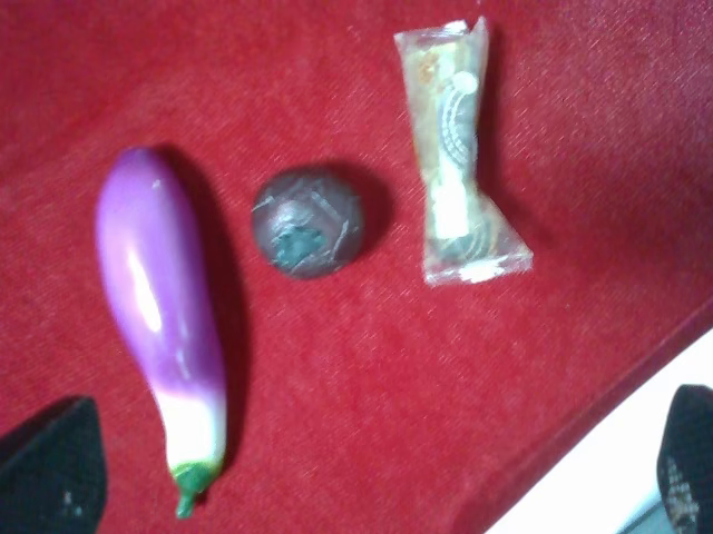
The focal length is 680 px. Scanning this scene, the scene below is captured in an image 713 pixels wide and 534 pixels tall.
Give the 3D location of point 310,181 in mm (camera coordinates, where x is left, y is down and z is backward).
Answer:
(22, -40, -333)

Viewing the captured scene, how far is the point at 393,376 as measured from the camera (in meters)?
0.391

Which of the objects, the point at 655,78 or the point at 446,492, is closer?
the point at 655,78

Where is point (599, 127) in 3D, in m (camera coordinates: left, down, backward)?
(-0.133, -0.074, -0.372)

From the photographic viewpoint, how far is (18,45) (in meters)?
0.378

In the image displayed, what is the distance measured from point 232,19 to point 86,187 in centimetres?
12.4

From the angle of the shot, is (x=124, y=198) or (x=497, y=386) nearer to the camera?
(x=124, y=198)

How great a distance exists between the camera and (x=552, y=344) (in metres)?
0.386

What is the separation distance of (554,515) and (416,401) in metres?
0.104

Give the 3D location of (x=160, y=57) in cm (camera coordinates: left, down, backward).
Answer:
(10.7, -11.4, -37.5)

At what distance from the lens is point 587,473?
1.286ft

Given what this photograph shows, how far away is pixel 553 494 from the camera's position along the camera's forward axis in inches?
15.50

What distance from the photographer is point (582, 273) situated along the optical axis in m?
0.381

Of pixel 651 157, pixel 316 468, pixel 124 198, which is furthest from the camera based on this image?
pixel 316 468

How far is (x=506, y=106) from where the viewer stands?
0.372 metres

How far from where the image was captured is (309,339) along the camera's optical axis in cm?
39.0

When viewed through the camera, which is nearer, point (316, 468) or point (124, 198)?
point (124, 198)

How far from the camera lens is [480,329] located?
0.386 m

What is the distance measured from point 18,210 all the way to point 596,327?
334mm

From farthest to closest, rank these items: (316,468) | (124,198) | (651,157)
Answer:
(316,468), (651,157), (124,198)

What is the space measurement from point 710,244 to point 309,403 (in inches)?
9.50

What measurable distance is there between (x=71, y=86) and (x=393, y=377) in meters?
0.244

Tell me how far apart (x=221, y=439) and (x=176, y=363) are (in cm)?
5.7
